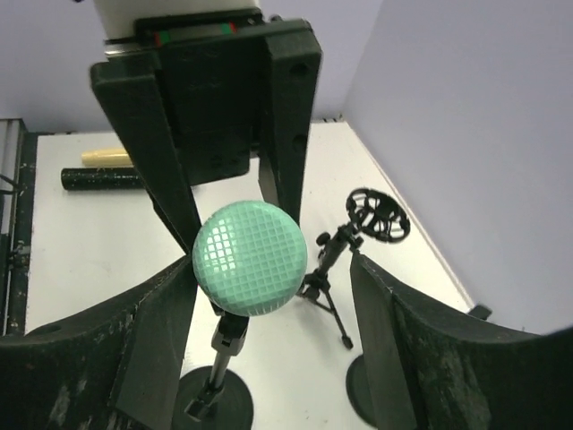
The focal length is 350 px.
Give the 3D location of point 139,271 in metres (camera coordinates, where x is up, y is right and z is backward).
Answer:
(-0.087, -0.238, -0.556)

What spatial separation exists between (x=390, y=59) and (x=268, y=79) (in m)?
0.740

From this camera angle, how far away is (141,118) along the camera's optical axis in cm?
13.0

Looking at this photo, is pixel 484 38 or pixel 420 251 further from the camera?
pixel 420 251

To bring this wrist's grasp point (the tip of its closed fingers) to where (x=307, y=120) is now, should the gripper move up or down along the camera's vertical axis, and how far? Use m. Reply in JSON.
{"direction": "up", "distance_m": 0.062}

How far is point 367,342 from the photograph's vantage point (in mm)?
119

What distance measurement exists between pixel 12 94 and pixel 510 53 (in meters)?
0.870

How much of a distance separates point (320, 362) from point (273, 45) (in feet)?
1.613

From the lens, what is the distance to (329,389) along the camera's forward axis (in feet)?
1.669

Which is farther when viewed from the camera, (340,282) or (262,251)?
(340,282)

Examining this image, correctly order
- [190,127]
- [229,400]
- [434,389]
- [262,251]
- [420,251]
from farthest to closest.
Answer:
1. [420,251]
2. [229,400]
3. [190,127]
4. [262,251]
5. [434,389]

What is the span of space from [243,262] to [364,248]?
59.6 cm

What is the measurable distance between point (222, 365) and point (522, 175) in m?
0.531

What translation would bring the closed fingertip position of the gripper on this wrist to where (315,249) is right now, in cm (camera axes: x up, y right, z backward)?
(-4.1, 5.6, -50.9)

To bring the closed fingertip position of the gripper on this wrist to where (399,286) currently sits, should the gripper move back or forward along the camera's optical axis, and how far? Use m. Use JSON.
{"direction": "back", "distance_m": 0.044}

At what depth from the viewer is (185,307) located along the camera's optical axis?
0.424 feet

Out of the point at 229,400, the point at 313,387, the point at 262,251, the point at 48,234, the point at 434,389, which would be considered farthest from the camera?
the point at 48,234

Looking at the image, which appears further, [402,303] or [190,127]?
[190,127]

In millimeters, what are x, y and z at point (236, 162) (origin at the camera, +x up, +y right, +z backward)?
(31, -30, -202)

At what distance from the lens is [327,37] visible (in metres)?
0.794

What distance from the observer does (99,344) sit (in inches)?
2.83

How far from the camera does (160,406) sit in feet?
0.342

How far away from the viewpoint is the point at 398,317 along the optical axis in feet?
0.279

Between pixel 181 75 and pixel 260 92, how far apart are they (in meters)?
0.035

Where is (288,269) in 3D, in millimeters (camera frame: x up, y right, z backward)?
(-17, 0, -115)

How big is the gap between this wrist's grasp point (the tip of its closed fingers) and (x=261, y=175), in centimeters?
7.2

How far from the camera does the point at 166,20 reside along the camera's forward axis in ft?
0.420
